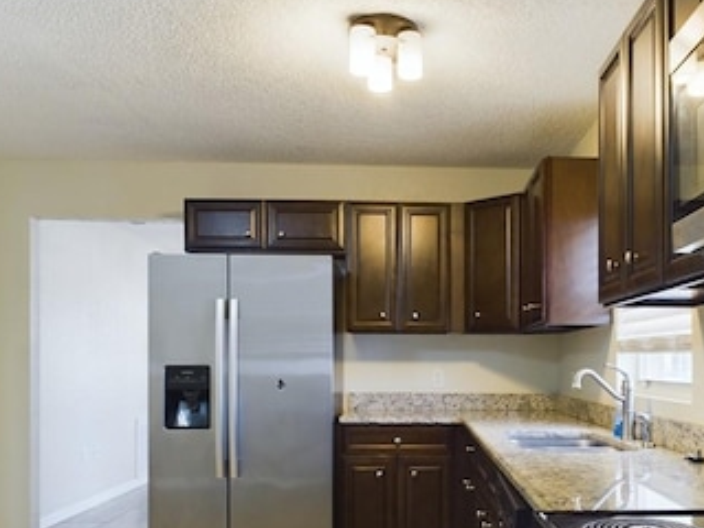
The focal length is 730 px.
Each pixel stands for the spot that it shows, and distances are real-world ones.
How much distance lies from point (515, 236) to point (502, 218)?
0.14 metres

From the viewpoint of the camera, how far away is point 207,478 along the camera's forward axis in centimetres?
392

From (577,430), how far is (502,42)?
181 centimetres

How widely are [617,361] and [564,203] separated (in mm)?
802

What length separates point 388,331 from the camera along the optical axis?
170 inches

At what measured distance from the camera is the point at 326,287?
4000 millimetres

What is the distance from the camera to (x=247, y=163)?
4686mm

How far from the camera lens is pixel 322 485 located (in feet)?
12.8

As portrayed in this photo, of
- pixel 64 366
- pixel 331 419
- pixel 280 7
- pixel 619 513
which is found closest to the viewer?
pixel 619 513

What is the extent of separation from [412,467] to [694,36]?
3044 millimetres

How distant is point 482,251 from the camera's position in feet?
13.8

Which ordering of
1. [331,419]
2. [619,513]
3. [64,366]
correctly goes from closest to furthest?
[619,513] → [331,419] → [64,366]

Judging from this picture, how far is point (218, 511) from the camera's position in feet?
12.8

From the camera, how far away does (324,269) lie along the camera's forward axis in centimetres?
401

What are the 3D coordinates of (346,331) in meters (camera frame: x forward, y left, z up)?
(4.39, 0.02, -0.41)

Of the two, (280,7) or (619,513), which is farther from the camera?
(280,7)

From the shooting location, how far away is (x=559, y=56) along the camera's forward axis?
290 cm

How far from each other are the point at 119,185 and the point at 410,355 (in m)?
2.06

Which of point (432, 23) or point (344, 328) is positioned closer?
point (432, 23)

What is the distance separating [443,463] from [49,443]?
3271 millimetres

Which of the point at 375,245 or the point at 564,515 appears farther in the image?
the point at 375,245

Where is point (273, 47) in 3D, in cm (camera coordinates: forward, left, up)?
(298, 28, 82)

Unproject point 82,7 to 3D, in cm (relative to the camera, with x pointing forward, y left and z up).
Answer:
(277, 90, 86)
